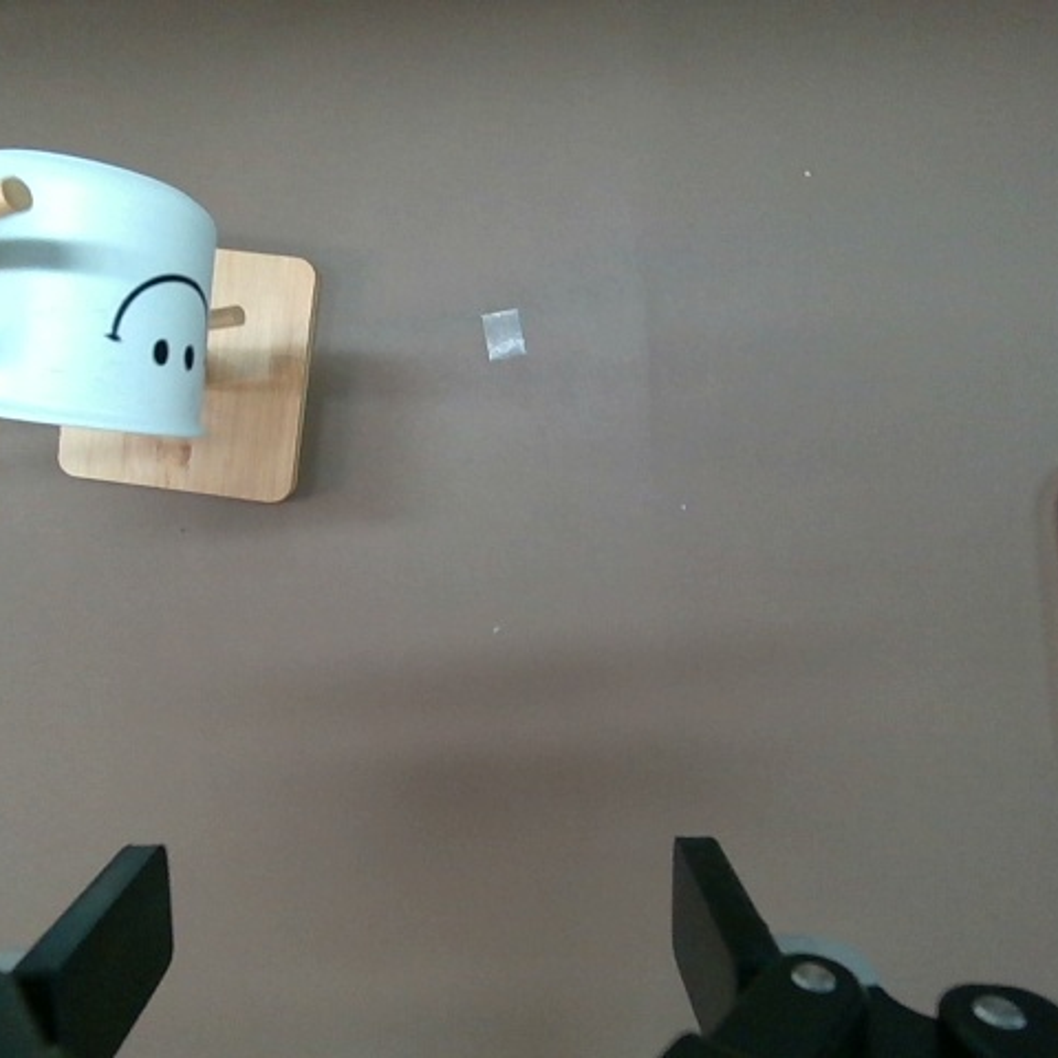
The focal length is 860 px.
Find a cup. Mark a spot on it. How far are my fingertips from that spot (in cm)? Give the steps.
Where the fingertips would meet: pixel (427, 861), depth: about 16.4 cm
Cup: pixel (73, 296), depth: about 26.7 cm
Ahead = object depth - fingertip depth = 26.7 - 16.4 = 10.3 cm
Right of the fingertips: about -11.8 cm
Down from the fingertips: about -13.9 cm
Total distance = sqrt(ahead^2 + right^2 + down^2) = sqrt(10.3^2 + (-11.8)^2 + (-13.9)^2) = 20.9 cm
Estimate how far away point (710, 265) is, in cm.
54.4
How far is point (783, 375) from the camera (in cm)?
54.6
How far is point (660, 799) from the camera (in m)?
0.569
